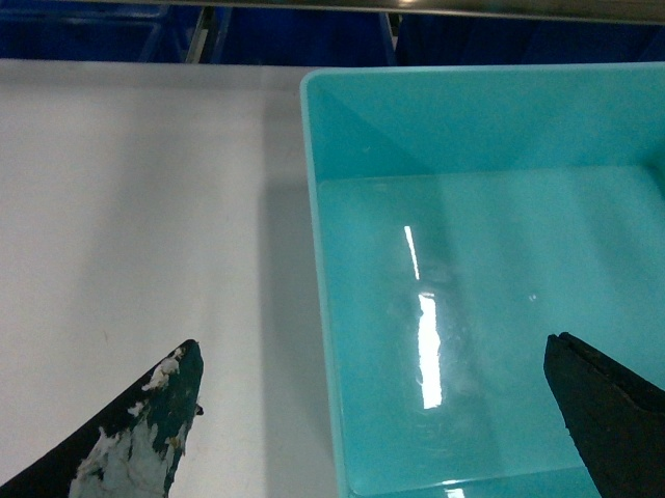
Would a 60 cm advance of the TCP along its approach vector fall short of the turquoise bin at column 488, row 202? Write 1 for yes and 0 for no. 0
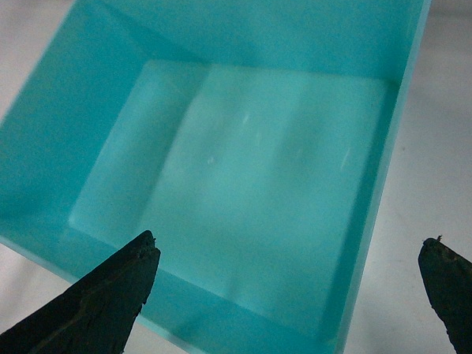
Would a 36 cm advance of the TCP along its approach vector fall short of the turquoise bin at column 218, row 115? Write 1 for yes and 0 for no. 0
